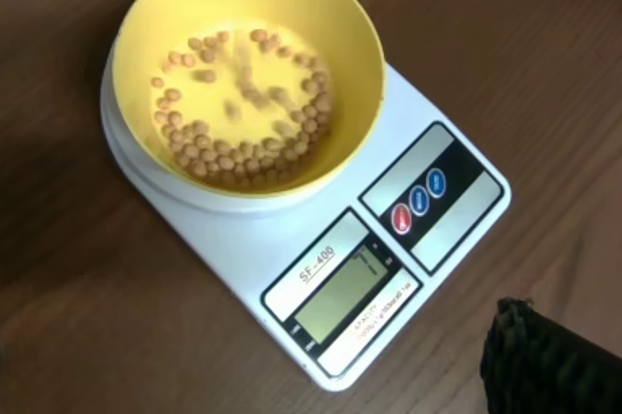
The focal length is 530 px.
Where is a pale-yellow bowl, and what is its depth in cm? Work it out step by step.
Position in the image: (191, 5)
Edge pixels: (114, 61), (382, 100)
Span in the image = √((382 − 114)² + (100 − 61)²) = 271 px
Actual span ≈ 12.1 cm
Distance from the camera = focal length × actual span ÷ span in the image = 530 × 12.1 ÷ 271 = 23.7 cm
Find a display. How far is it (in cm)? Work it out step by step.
Position in the image: (349, 287)
Edge pixels: (307, 330), (376, 258)
Span in the image = √((376 − 307)² + (330 − 258)²) = 100 px
Actual span ≈ 5.1 cm
Distance from the camera = focal length × actual span ÷ span in the image = 530 × 5.1 ÷ 100 = 27.0 cm
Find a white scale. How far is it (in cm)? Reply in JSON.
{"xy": [334, 256], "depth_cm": 26.9}
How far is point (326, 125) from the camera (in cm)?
27.7
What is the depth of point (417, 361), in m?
0.272
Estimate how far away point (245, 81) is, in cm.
28.0
